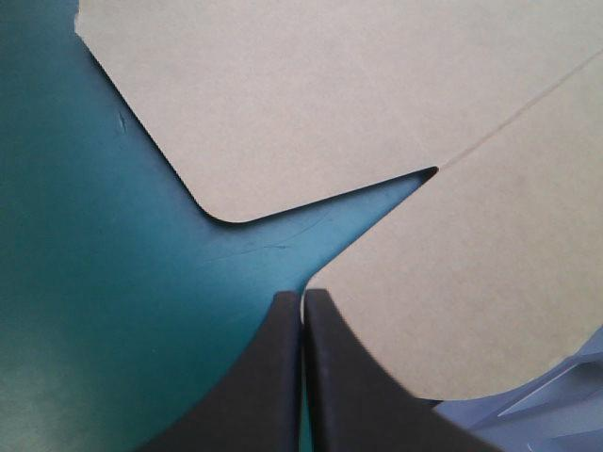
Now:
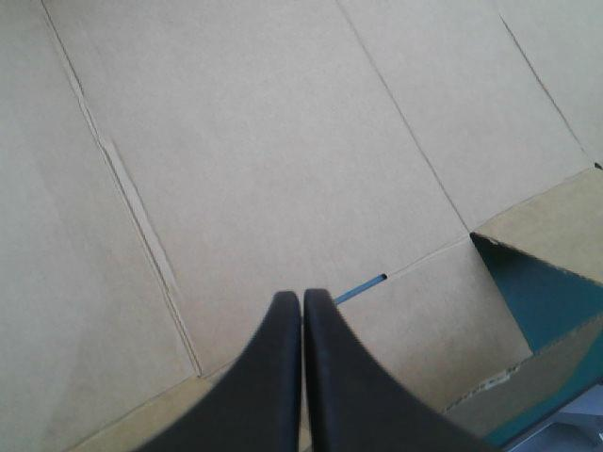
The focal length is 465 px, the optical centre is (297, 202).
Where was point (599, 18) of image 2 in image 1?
out of view
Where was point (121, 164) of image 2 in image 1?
out of view
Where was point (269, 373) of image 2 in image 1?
on the gripper
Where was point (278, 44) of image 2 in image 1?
out of view
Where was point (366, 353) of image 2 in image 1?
on the gripper
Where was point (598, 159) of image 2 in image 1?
out of view
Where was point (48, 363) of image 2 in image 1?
out of view
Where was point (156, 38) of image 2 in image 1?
out of view
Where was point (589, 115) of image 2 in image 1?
out of view
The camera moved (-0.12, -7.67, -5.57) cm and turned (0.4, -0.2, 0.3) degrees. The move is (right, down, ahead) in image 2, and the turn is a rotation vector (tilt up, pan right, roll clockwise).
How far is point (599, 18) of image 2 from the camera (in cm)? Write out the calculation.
Same point in image 1: out of view, so can't triangulate
Estimated depth ~ 33.8 cm
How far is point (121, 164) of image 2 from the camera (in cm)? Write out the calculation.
Same point in image 1: out of view, so can't triangulate
Estimated depth ~ 27.0 cm
